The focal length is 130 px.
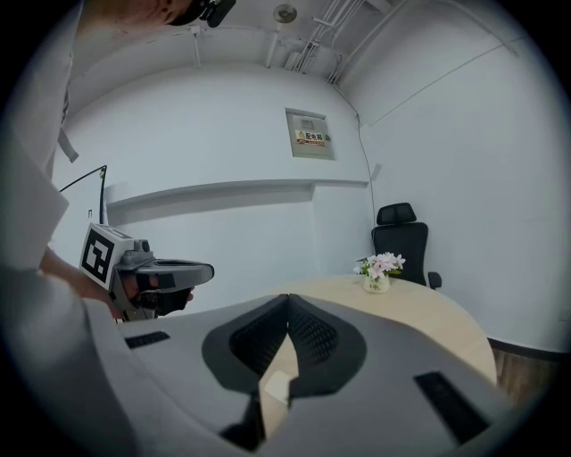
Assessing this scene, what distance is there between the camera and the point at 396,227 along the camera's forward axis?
1.022m

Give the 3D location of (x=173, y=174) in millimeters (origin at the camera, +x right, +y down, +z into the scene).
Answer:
(-810, -389, 753)

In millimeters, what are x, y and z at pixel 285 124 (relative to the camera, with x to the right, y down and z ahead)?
(-19, -958, 1053)

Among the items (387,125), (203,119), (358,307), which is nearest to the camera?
(358,307)

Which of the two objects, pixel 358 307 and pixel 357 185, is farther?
pixel 357 185

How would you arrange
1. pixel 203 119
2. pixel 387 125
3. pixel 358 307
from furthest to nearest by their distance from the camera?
pixel 387 125
pixel 203 119
pixel 358 307

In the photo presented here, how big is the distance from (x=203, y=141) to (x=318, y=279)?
130.8cm

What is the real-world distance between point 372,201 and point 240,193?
1338 millimetres

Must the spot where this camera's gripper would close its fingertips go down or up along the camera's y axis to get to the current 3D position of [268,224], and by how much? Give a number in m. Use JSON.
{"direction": "up", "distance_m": 0.089}

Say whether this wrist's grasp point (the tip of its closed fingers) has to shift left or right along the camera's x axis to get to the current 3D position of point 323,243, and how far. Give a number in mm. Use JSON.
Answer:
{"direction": "right", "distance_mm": 322}

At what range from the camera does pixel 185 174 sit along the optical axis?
78.2 centimetres

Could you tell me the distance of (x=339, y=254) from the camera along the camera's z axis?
46.39 inches

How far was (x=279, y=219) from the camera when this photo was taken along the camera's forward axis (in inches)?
43.98

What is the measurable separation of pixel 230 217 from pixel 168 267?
0.914 m

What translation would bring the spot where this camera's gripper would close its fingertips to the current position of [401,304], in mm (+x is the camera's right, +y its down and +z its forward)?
(447, 241, 279)

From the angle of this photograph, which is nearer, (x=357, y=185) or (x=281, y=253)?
(x=281, y=253)

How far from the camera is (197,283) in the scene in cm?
15.2

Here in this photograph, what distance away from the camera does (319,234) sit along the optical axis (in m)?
1.148

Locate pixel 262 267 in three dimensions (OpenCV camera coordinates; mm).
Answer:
(-194, 306, 1039)

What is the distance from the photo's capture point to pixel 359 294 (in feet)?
1.824

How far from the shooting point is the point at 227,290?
0.932 m

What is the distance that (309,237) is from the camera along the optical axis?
3.914 ft

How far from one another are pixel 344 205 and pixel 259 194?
2.626 ft

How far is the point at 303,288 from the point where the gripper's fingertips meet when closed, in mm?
697

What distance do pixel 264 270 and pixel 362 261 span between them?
972 millimetres

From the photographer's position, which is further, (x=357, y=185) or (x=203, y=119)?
(x=357, y=185)

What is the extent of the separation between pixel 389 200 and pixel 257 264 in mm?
1382
